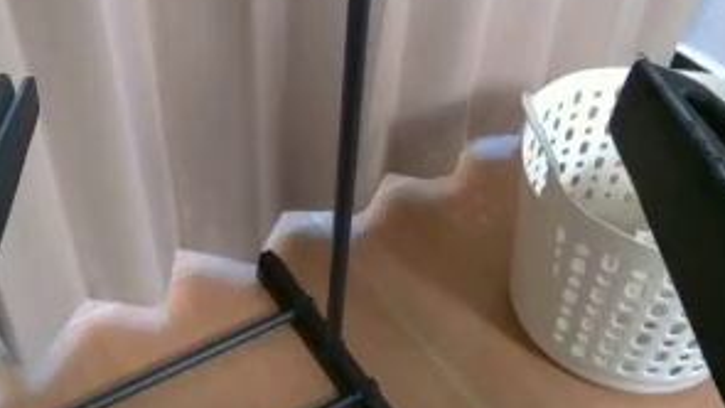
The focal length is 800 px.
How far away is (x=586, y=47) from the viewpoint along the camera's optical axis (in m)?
1.54

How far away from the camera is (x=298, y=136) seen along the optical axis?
127.0cm

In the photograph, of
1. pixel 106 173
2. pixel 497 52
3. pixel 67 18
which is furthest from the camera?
pixel 497 52

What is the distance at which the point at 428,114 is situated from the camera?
53.95 inches

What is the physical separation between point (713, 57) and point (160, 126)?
114.3 cm

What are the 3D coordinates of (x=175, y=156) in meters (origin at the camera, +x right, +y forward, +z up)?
(-0.274, 1.141, 0.070)

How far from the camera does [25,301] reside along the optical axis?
1034 millimetres

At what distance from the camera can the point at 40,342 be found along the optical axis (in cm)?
112.0

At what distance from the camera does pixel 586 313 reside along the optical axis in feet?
3.68

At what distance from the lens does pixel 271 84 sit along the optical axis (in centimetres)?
112.9

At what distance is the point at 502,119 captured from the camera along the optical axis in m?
1.54

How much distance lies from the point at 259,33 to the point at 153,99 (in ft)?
0.55

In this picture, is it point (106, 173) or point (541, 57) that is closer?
point (106, 173)

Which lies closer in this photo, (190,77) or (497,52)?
(190,77)

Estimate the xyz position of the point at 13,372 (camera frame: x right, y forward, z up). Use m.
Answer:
(-0.506, 1.127, -0.244)

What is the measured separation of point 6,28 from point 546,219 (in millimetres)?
707

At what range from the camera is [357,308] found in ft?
4.23

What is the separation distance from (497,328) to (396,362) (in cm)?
17.4

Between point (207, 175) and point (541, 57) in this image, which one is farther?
point (541, 57)

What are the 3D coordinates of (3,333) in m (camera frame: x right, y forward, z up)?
(-0.487, 1.051, -0.176)

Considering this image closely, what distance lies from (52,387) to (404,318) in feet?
1.77

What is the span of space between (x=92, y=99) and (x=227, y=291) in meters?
0.47

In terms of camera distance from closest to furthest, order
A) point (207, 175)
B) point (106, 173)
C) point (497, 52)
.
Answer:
point (106, 173), point (207, 175), point (497, 52)
